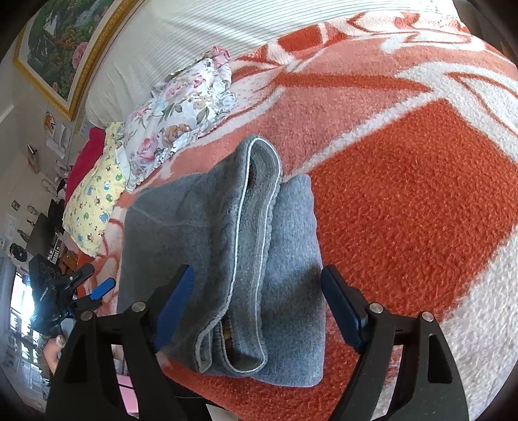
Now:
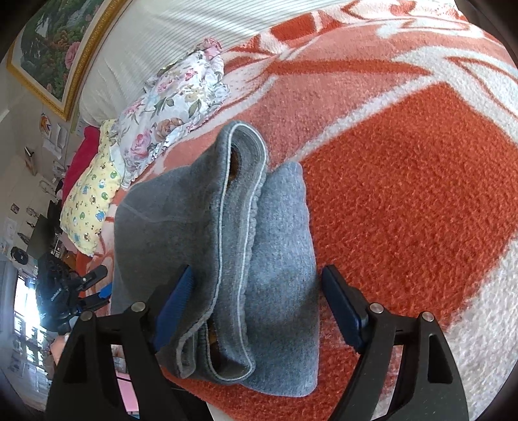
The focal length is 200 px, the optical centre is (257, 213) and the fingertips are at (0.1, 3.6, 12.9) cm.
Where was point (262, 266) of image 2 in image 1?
[276, 267]
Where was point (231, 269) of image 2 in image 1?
[249, 269]
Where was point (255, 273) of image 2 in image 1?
[270, 273]
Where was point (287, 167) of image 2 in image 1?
[299, 180]
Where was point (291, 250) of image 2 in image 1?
[302, 253]
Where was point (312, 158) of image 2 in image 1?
[318, 170]
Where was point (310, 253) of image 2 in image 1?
[318, 256]
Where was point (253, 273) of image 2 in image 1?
[268, 274]
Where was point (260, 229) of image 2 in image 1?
[275, 234]
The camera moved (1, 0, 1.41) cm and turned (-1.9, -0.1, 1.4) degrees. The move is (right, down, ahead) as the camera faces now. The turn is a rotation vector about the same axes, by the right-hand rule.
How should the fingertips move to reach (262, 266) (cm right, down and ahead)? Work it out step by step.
Match in image 1: (276, 267)
Lens distortion: too large to triangulate
Depth by eye ≈ 11.1 cm
Right of the camera = (x - centre x) · depth / focal length = (262 - 257) · 11.1 / 200 = 0.3 cm
Down from the camera = (y - centre y) · depth / focal length = (266 - 213) · 11.1 / 200 = 2.9 cm
From the fingertips = (right, down, depth) - fingertips = (0.3, 2.9, 11.1) - (0.1, 3.6, 12.9) = (0.2, -0.7, -1.8) cm
If I closed now, would that point be between the fingertips? maybe
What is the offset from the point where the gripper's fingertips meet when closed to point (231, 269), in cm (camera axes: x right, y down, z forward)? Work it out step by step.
Match in image 1: (249, 269)
Lens distortion: small
Without the rotation = (249, 269) rotated by (1.9, 0.1, -1.4) degrees = (251, 262)
Parallax in x = 251 - 231 = 20 px
Pixels from centre = 251 - 257 = -6 px
Depth = (focal length · move right - pixels from centre · move ahead) / parallax = (200 · 1 - (-6) · 1.41) / 20 = (200 - (-8.46)) / 20 = 208.46 / 20 = 10.4 cm
Right of the camera = (x - centre x) · depth / focal length = (231 - 257) · 10.4 / 200 = -1.4 cm
Down from the camera = (y - centre y) · depth / focal length = (269 - 213) · 10.4 / 200 = 2.9 cm
From the fingertips = (right, down, depth) - fingertips = (-1.4, 2.9, 10.4) - (0.1, 3.6, 12.9) = (-1.5, -0.7, -2.5) cm
If I closed now, would that point be between the fingertips? maybe
